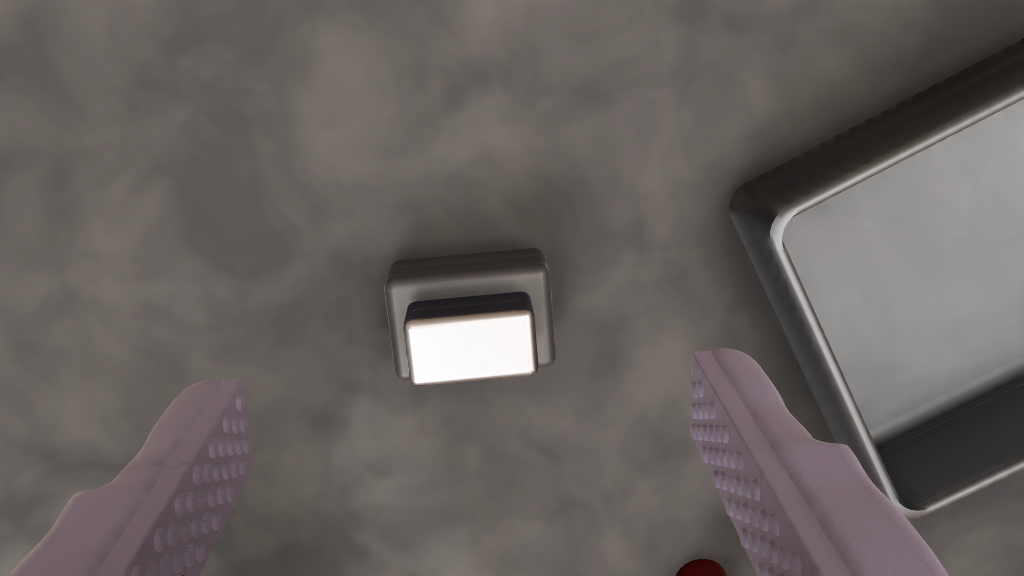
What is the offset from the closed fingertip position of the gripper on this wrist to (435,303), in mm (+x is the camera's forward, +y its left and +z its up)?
(149, 19, 16)

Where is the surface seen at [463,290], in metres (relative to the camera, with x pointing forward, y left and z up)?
(0.323, 0.017, -0.001)

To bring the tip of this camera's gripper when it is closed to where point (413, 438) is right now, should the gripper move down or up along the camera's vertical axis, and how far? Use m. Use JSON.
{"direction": "down", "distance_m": 0.040}

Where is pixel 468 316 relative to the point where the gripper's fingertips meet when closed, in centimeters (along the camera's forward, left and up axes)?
(13.3, 0.7, 1.2)

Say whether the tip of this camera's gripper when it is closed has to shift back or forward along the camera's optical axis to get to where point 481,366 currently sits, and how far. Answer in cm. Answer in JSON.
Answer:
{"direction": "forward", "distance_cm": 13.7}

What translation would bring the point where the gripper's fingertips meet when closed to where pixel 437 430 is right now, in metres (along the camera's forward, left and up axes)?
(0.205, 0.023, -0.037)

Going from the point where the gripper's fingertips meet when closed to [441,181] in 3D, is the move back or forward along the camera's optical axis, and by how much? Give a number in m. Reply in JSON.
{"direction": "forward", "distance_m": 0.177}

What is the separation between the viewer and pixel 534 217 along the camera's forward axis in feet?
1.147

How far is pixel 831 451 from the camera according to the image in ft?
0.414

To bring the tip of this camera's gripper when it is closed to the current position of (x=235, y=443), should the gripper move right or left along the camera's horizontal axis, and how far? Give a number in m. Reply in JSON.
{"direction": "left", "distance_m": 0.040}

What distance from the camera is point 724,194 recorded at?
351 millimetres

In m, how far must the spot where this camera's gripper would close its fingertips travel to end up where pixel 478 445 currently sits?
0.212

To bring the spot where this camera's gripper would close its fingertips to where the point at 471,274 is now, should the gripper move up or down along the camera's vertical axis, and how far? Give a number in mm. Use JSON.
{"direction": "up", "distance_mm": 27}

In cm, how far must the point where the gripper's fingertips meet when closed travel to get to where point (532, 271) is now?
15.9

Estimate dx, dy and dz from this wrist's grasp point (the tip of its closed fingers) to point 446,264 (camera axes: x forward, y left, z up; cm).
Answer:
(16.8, 1.7, 3.1)

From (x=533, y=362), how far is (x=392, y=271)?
6.6 centimetres

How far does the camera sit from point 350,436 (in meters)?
0.371

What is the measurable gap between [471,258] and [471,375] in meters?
0.055

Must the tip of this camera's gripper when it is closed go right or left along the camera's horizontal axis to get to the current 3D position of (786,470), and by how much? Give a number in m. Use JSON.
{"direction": "right", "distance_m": 0.045}

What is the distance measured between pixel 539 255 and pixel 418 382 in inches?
2.73
